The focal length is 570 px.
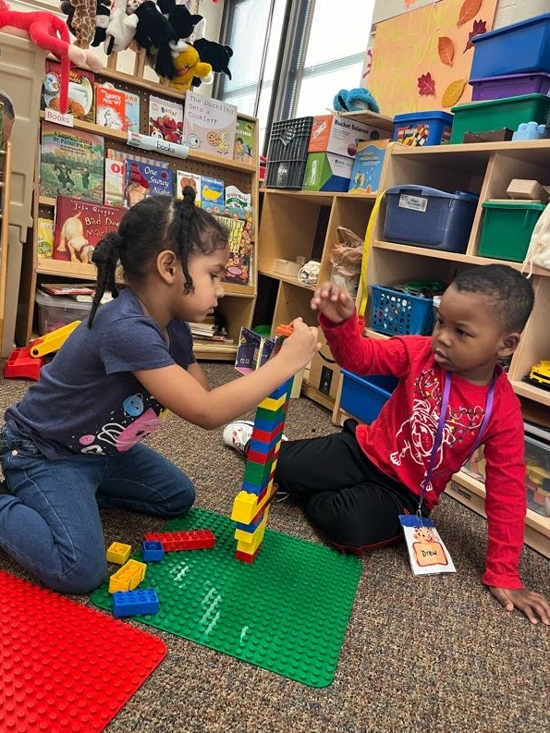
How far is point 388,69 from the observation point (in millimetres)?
2749

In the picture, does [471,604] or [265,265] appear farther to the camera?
[265,265]

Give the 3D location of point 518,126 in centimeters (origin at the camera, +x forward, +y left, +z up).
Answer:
(167, -71, 70)

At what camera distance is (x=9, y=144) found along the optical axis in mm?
1941

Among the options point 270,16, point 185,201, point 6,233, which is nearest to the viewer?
point 185,201

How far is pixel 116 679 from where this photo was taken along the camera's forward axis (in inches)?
32.6

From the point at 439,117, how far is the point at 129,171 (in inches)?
51.8

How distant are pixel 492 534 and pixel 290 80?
12.1 ft

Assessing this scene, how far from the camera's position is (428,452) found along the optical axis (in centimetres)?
134

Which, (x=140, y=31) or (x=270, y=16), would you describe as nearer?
(x=140, y=31)

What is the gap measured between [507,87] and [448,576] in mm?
1451

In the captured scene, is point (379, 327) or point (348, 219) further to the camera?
point (348, 219)

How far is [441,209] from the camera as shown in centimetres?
180

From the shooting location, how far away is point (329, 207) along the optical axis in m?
2.96

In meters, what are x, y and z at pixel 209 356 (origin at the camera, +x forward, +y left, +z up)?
(2.68, 0.31, 0.05)

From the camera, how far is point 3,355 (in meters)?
2.15

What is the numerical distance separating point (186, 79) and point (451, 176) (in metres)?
1.31

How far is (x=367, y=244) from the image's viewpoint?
6.74 ft

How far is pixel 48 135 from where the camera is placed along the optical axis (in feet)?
7.55

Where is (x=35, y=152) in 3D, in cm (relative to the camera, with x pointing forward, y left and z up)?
(214, 90, 80)

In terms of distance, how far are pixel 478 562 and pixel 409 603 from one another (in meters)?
0.30

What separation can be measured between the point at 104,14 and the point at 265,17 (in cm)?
239

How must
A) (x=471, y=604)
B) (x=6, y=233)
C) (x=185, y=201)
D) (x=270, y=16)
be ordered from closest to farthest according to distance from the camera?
(x=185, y=201), (x=471, y=604), (x=6, y=233), (x=270, y=16)
